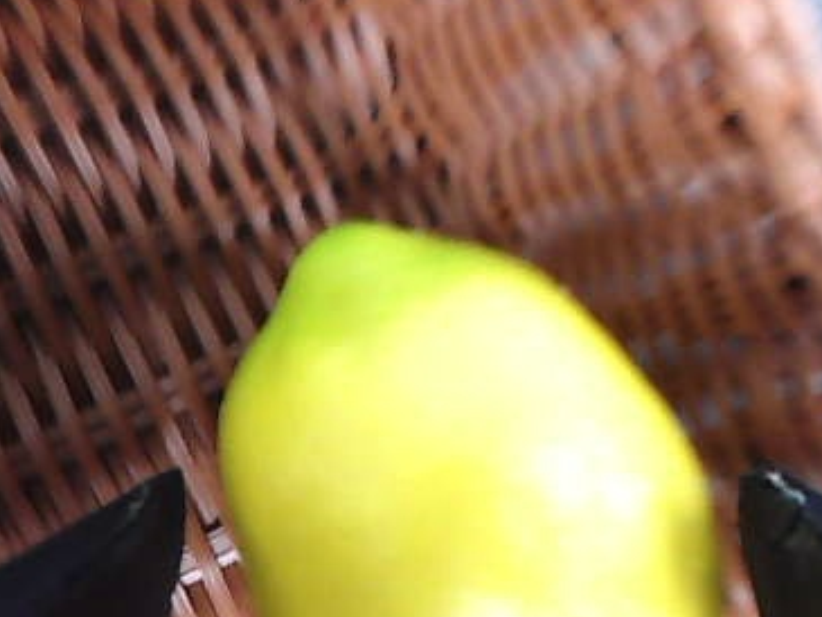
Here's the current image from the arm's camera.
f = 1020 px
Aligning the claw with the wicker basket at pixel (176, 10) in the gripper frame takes 4.3 cm to the left and 5.8 cm up.
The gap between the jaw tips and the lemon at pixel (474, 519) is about 2.5 cm.
